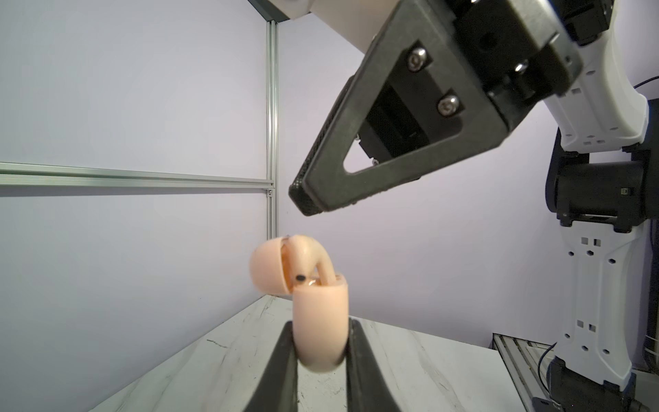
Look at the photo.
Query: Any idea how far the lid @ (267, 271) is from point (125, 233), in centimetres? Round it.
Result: ~54 centimetres
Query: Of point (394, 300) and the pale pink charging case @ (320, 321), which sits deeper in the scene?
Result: Point (394, 300)
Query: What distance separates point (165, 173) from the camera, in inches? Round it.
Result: ~20 inches
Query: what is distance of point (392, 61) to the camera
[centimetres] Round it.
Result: ~9 centimetres
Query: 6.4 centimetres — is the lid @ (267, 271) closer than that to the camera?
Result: No
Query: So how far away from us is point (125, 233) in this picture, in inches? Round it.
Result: ~18 inches
